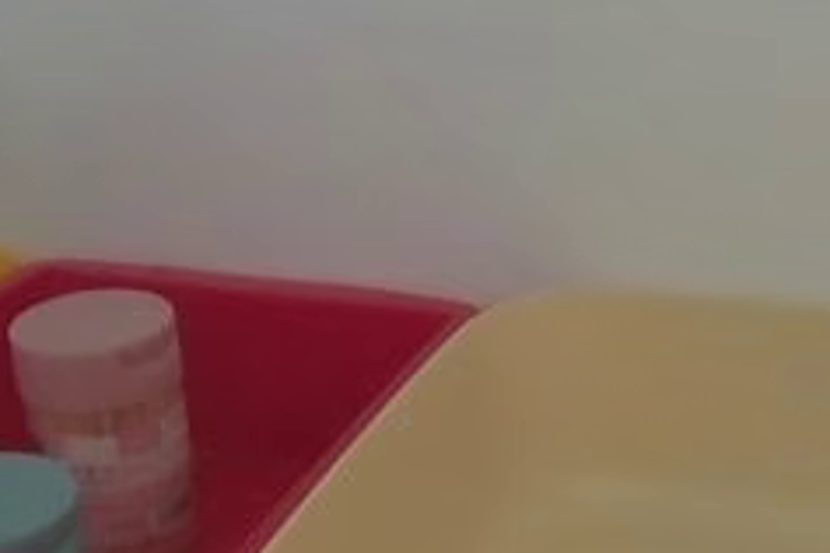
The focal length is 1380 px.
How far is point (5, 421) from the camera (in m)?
0.48
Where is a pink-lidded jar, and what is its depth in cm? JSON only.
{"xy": [99, 355], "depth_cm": 40.4}
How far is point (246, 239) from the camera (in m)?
0.50
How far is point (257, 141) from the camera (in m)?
0.48
